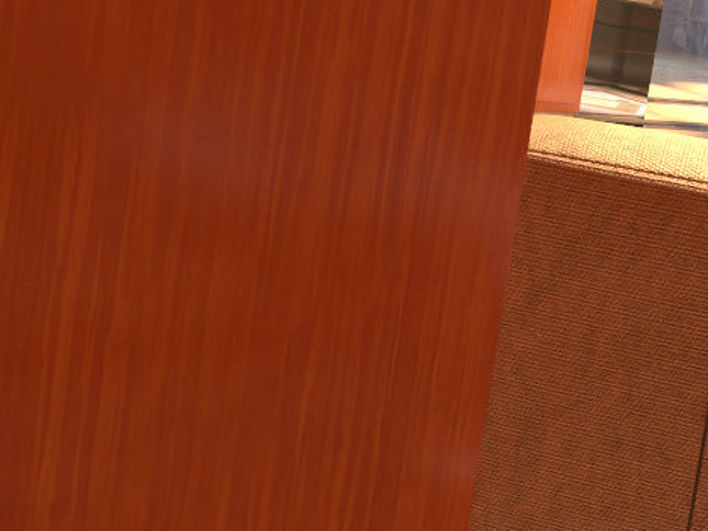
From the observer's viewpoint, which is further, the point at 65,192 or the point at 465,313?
the point at 465,313

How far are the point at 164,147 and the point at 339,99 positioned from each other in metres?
0.06

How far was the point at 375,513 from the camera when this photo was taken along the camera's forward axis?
18.9 inches

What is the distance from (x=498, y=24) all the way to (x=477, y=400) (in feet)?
0.45

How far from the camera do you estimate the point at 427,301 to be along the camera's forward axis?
464 mm

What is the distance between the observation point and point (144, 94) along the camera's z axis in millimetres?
394

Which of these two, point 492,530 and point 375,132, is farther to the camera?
point 492,530

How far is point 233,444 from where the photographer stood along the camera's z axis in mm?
443

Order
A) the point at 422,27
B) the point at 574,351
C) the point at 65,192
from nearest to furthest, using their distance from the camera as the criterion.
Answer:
the point at 65,192, the point at 422,27, the point at 574,351

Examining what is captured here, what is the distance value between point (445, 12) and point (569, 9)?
6.59 m

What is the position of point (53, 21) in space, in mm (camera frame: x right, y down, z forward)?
(-82, -67, 375)

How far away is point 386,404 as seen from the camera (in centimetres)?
47

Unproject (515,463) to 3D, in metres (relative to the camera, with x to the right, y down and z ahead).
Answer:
(0.13, 0.16, 1.08)

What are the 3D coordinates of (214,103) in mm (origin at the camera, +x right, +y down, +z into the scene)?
(-42, -49, 405)

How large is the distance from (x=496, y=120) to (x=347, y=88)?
6 centimetres

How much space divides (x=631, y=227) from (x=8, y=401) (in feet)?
2.17

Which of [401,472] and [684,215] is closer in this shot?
[401,472]

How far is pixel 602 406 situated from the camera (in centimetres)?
104

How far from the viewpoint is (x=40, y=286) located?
0.40 metres

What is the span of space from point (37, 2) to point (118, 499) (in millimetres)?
154

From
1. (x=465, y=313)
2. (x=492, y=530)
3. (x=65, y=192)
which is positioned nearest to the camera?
(x=65, y=192)

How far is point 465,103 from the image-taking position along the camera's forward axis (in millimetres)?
448

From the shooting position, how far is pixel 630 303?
1003 mm
